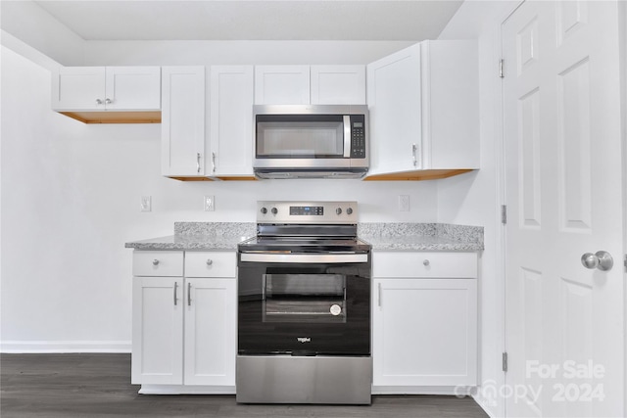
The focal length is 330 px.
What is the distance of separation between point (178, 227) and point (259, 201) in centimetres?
67

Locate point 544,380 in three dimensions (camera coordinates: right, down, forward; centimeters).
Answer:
(98, 73, 142)

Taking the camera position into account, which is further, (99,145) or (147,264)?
(99,145)

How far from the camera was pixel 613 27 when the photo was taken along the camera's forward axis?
1.04 metres

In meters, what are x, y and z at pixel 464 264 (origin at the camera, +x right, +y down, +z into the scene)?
(0.88, 0.32, 1.93)

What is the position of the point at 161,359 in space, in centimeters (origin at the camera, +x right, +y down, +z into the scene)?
(-90, 89, 197)

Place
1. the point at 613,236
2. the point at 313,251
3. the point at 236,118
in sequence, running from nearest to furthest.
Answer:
the point at 613,236 → the point at 313,251 → the point at 236,118

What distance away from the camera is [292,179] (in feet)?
8.46

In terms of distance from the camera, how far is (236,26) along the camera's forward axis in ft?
8.07

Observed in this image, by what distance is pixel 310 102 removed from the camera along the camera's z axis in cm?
229

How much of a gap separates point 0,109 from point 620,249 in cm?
387

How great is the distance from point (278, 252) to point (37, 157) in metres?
2.19

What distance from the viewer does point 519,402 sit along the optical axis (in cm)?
160

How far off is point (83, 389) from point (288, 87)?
92.5 inches

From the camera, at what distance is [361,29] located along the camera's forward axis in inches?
98.7

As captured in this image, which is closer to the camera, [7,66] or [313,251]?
[313,251]

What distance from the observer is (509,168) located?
1667 millimetres

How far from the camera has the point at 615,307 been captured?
1.04m

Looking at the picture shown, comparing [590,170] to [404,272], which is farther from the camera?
[404,272]

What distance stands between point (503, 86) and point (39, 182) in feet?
10.8

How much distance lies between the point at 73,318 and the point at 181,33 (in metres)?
2.37

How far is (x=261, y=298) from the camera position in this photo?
1.94 metres

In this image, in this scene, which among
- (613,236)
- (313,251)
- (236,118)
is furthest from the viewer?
(236,118)
